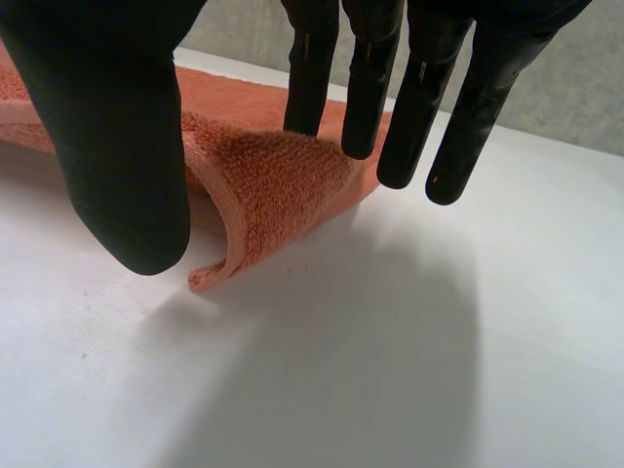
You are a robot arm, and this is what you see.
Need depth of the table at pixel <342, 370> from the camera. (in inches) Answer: It's roughly 7.2 in from the lens.
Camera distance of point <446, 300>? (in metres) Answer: The camera is 0.231 m from point <446, 300>.
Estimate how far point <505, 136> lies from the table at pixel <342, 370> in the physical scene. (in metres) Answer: I'd say 0.492 m.
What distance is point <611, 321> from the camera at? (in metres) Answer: Maybe 0.237 m.
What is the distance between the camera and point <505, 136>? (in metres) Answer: The camera is 0.545 m from point <505, 136>.
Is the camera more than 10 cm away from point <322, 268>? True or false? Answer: True
